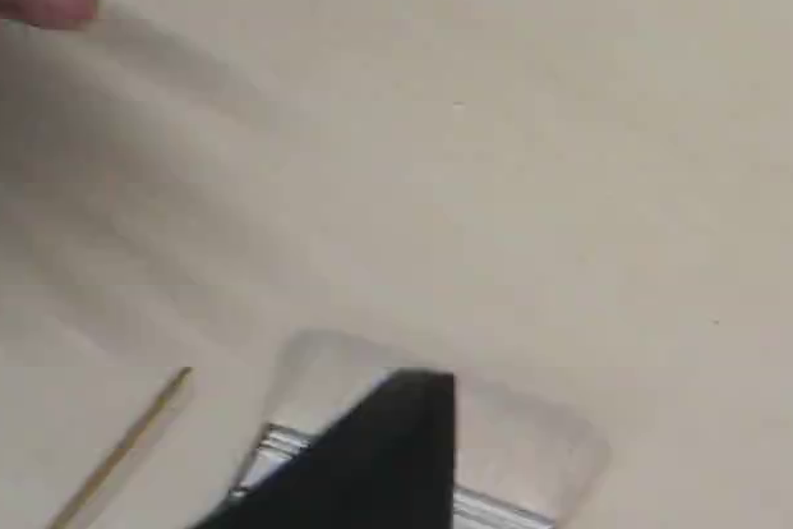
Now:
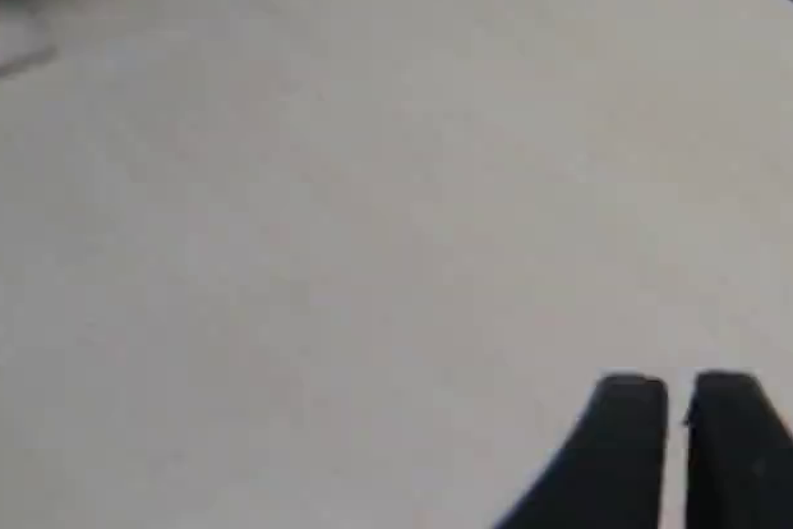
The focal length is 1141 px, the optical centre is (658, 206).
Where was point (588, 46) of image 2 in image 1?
out of view
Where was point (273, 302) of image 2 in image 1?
out of view
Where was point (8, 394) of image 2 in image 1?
out of view
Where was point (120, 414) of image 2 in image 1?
out of view
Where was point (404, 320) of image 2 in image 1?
out of view
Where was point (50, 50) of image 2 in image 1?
out of view
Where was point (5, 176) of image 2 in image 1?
out of view
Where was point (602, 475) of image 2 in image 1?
on the gripper
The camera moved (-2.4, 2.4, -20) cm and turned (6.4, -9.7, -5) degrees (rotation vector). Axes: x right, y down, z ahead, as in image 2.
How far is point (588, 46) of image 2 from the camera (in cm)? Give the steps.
In image 1: out of view, so can't triangulate
Estimated depth ≈ 75.1 cm
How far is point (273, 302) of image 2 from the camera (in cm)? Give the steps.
In image 1: out of view, so can't triangulate
Estimated depth ≈ 58.0 cm
